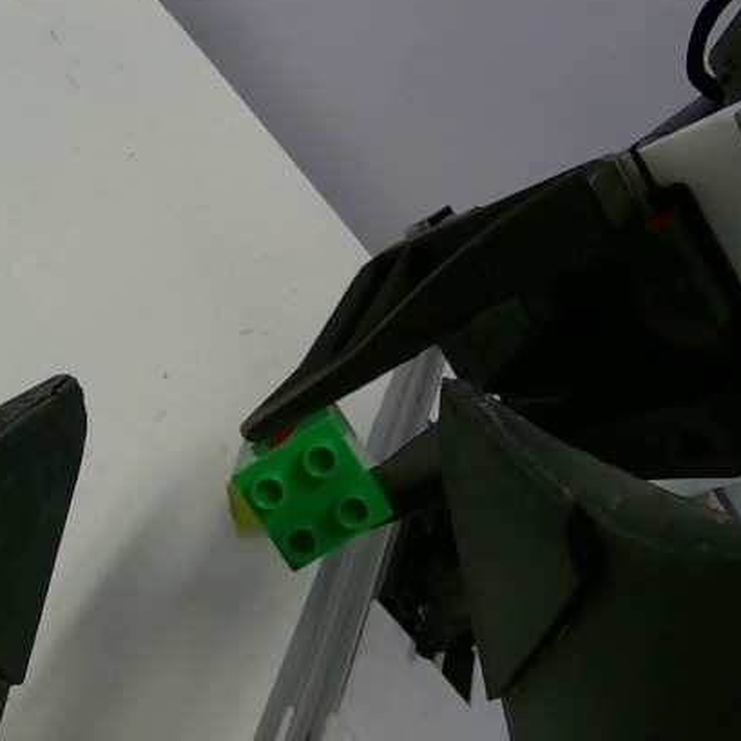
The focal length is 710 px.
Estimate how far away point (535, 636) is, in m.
0.089
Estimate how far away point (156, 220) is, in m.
0.533
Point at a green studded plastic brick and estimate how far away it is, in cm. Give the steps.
Position in the image: (307, 486)
Edges: (281, 437), (341, 543)
Size in pixels = √((341 - 281)² + (543 - 437)²) = 122 px
Real size ≈ 3.3 cm
Distance = focal length × real size / size in pixels = 710 × 3.3 / 122 = 19.2 cm
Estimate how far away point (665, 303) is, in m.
0.171
